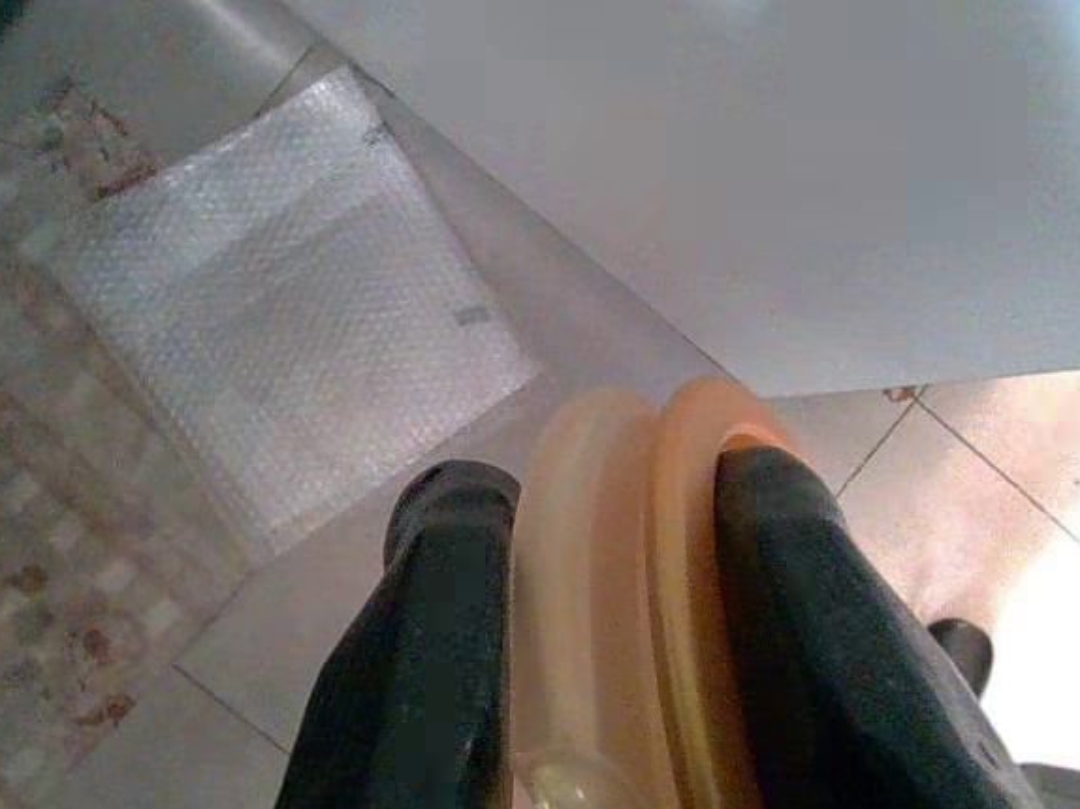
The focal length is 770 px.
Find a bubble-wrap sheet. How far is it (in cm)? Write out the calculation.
Position in the image: (285, 290)
Opposite edges: (192, 158), (405, 466)
Apparent size = √((405 - 192)² + (466 - 158)²) = 374 px
Physical size ≈ 28.1 cm
Distance from the camera = focal length · physical size / apparent size = 770 · 28.1 / 374 = 57.9 cm
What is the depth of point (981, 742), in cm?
5.6
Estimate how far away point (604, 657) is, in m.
0.068
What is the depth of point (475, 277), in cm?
59.7
